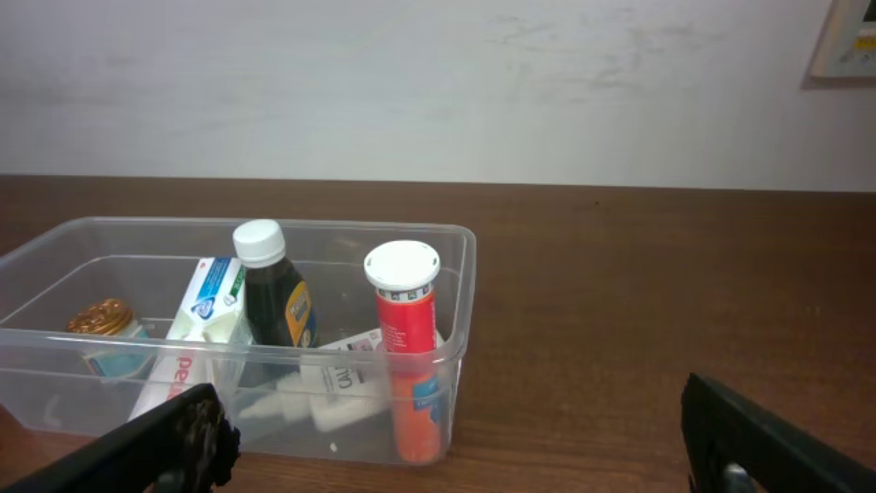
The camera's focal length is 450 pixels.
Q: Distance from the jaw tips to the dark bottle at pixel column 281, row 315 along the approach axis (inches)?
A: 7.3 in
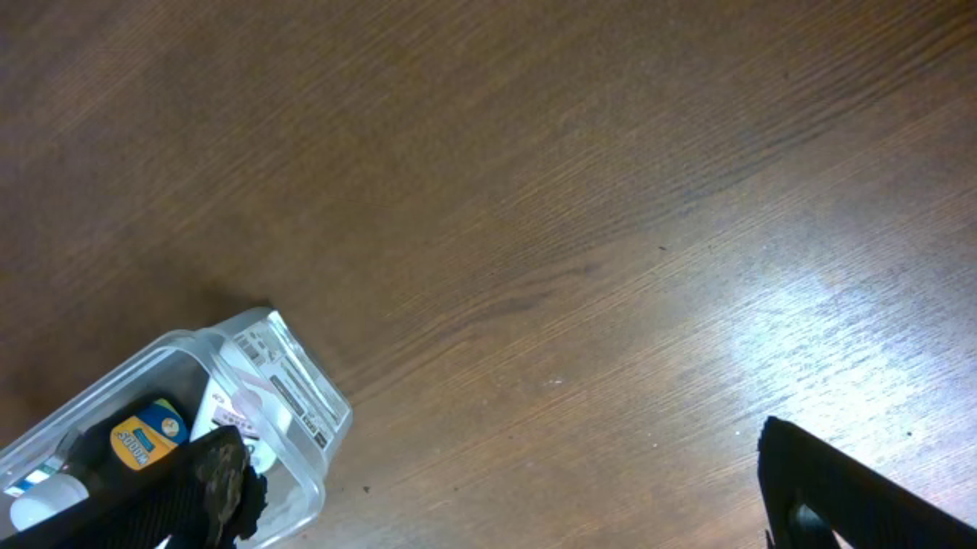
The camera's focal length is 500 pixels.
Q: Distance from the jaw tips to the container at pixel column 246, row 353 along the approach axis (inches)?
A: 7.1 in
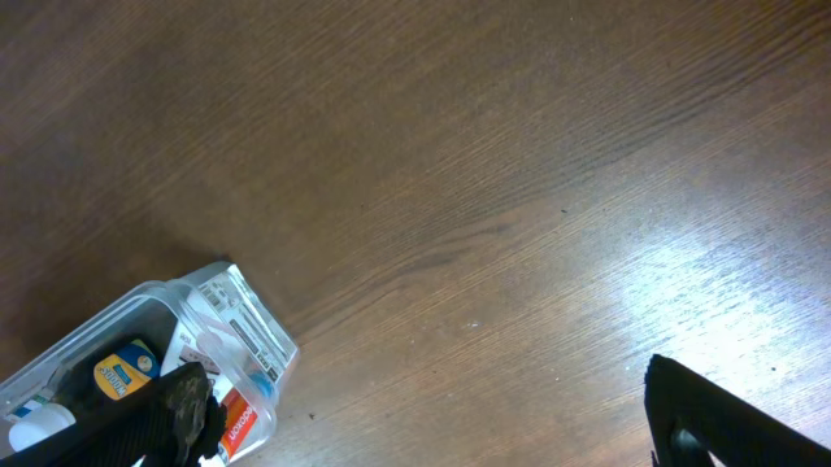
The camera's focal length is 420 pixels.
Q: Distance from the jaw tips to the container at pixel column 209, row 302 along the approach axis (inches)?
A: 6.9 in
